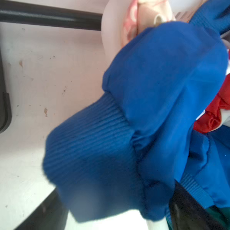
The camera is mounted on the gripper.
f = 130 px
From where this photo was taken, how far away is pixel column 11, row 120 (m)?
about 0.158 metres
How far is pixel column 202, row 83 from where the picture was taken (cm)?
about 7.5 centimetres
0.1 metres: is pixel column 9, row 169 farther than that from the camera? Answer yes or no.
yes
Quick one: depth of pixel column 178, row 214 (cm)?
about 7.4 centimetres
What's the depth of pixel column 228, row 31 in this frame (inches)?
about 4.5 inches
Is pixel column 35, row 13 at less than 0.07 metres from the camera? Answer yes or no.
no
